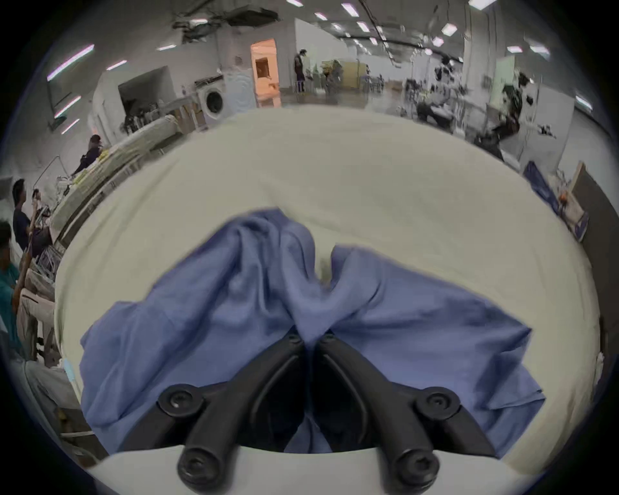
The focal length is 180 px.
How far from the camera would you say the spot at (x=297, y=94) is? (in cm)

381.0

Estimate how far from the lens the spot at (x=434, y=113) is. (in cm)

228.0

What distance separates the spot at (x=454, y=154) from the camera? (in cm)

38.5

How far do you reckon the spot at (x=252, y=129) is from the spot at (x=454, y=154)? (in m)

0.582

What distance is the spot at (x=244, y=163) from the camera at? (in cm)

28.0

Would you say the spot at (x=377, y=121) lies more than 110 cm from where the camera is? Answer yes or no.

no

